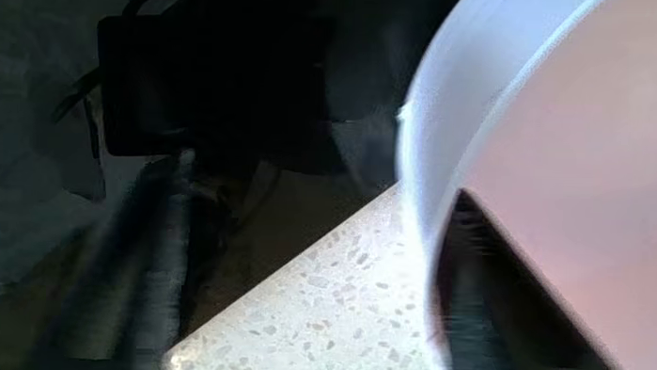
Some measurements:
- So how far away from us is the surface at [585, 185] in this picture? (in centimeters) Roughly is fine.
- approximately 17 cm
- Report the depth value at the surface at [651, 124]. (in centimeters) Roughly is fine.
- approximately 16 cm
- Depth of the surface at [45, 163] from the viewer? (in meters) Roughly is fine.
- approximately 0.14 m
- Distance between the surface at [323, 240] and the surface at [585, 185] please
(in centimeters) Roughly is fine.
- approximately 7 cm
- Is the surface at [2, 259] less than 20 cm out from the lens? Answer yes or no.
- yes
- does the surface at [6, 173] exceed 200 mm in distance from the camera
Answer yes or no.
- no
